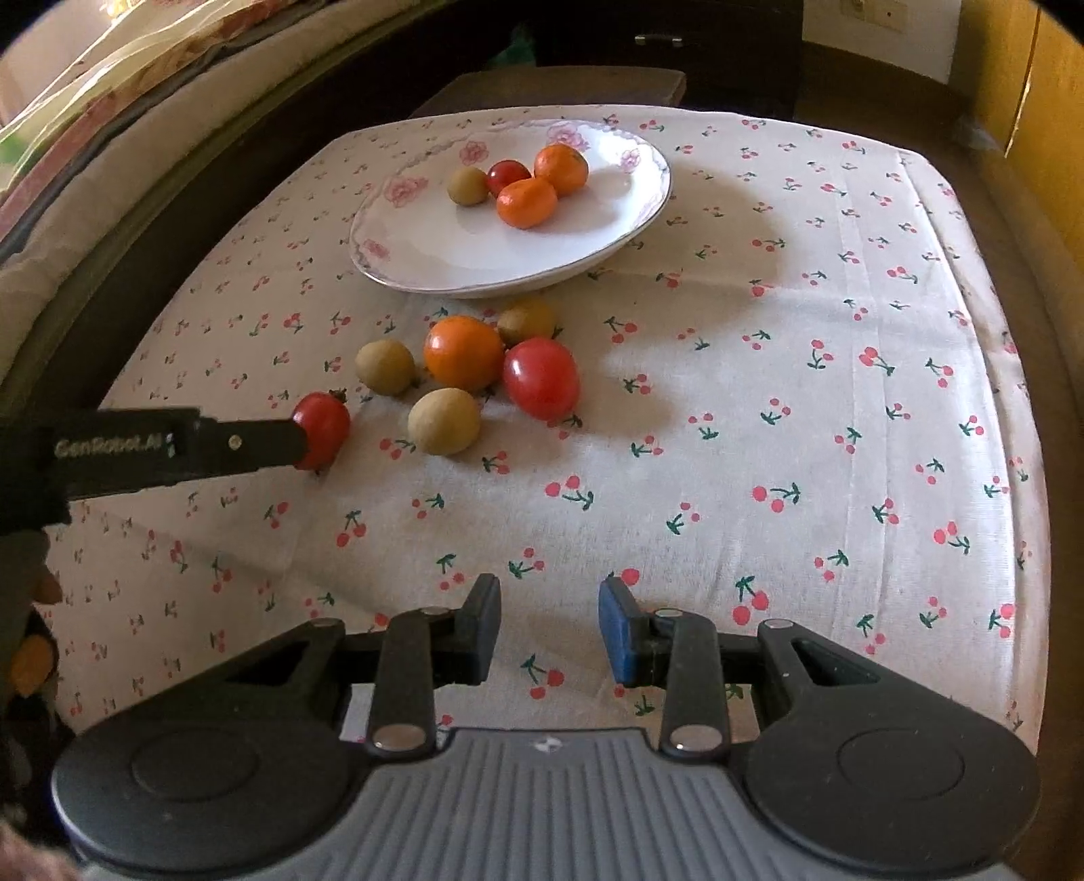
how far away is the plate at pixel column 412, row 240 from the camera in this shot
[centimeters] Roughly 27.7 cm.
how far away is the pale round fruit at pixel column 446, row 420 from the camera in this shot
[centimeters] Roughly 19.7 cm.
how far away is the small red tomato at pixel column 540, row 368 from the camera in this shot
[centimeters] Roughly 19.7 cm.
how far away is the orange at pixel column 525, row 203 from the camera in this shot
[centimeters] Roughly 25.1 cm.
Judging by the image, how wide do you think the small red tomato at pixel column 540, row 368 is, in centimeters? roughly 2.9 cm
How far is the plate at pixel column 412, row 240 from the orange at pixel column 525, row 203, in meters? 0.075 m
